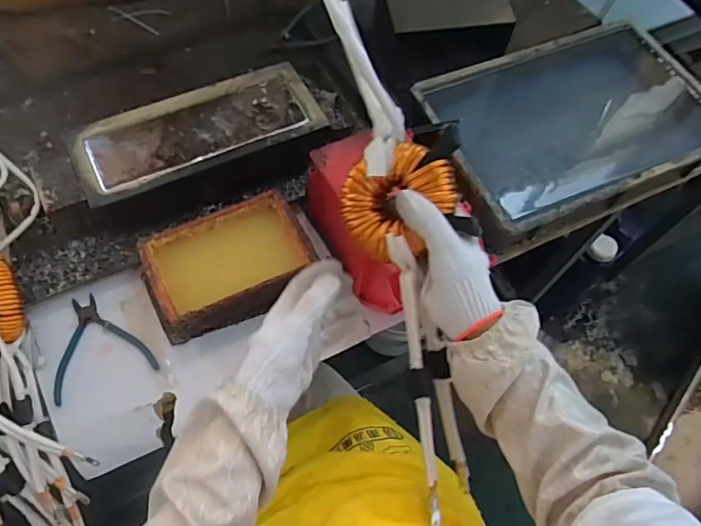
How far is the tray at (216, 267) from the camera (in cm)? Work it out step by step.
Opposite edges: (149, 296), (307, 237)
Physical size ~ 22.2 cm
Size in the image = sqrt((307 - 149)**2 + (296 - 237)**2) = 169 px
Focal length ~ 500 px
Distance from the camera = focal length * physical size / size in the image = 500 * 22.2 / 169 = 65.7 cm
